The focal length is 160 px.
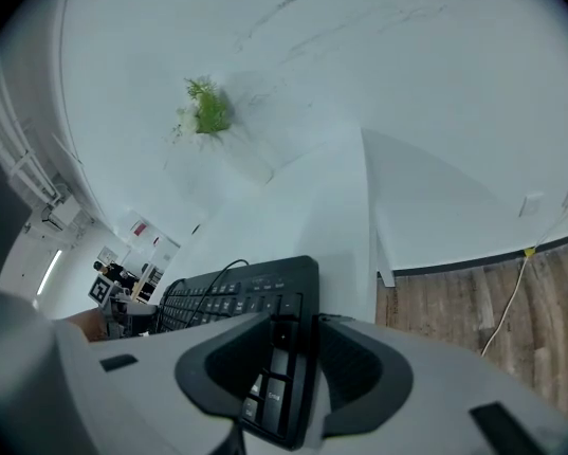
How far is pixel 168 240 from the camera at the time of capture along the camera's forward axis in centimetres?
148.0

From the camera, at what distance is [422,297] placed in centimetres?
57.0

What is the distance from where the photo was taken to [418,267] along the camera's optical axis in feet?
1.95

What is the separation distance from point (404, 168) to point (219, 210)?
2.248ft

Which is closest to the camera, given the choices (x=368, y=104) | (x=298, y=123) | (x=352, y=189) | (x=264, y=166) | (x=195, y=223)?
(x=352, y=189)

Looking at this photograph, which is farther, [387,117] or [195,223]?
[195,223]

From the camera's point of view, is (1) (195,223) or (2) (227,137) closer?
(2) (227,137)

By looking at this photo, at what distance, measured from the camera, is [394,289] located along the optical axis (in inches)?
27.03

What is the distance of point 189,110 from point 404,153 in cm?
50.5

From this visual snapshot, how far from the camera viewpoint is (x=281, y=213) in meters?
0.30

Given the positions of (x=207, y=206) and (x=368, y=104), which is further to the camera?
(x=207, y=206)

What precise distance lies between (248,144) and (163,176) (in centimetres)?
55.6

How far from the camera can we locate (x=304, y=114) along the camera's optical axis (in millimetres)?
335

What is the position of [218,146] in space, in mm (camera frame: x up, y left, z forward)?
(203, 165, 367)

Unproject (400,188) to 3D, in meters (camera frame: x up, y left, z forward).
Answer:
(0.113, -0.326, 0.383)

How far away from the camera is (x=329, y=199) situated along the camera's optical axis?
0.23m

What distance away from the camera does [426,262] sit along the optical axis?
55.5cm

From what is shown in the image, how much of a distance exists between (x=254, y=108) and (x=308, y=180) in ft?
0.81

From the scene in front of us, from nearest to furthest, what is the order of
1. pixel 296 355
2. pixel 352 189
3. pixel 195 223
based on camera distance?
pixel 296 355
pixel 352 189
pixel 195 223

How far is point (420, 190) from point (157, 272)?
640.9 cm

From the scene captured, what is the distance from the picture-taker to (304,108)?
0.32m

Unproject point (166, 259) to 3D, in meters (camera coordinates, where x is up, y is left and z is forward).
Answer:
(-0.315, 1.204, 1.425)

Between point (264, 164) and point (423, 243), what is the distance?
64.5 centimetres
